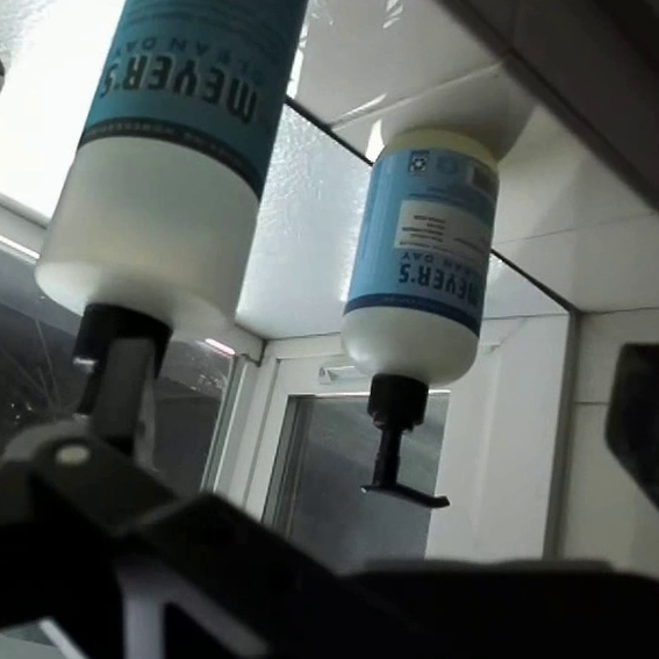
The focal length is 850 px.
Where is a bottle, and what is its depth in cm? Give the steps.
Position in the image: (414, 309)
Opposite edges: (380, 490), (449, 132)
Apparent size = sqrt((449 - 380)^2 + (490 - 132)^2) = 365 px
Real size: about 17.9 cm
Distance from the camera = focal length * real size / apparent size = 850 * 17.9 / 365 = 41.7 cm
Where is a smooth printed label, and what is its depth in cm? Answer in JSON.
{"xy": [197, 67], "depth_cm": 25.9}
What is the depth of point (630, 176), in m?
0.441
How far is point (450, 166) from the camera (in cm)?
42.0
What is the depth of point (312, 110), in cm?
44.9
